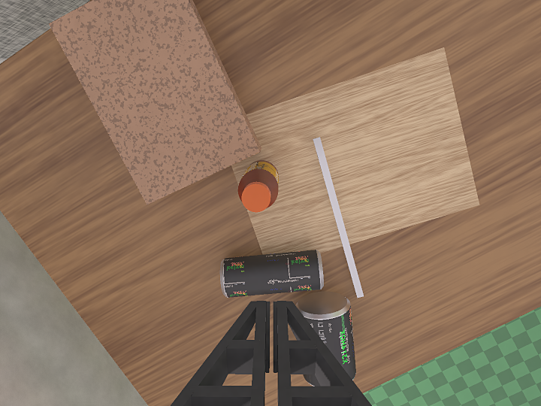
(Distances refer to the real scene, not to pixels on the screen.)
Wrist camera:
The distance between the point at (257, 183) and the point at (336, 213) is 0.169 m.
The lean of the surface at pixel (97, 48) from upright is 90°.
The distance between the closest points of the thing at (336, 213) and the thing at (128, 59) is 0.068 m.
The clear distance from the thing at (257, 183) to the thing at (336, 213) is 0.056 m.
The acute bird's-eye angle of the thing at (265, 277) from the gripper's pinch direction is 6°.
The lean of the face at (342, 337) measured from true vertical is 58°.
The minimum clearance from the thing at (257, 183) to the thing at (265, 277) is 0.079 m.
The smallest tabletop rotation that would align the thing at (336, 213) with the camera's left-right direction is 73°.
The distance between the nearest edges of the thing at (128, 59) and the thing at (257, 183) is 0.012 m.
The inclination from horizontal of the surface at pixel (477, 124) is 0°.
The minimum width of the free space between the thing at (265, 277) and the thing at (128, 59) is 0.111 m.
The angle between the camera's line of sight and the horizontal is 77°.
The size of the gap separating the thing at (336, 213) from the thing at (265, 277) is 0.034 m.
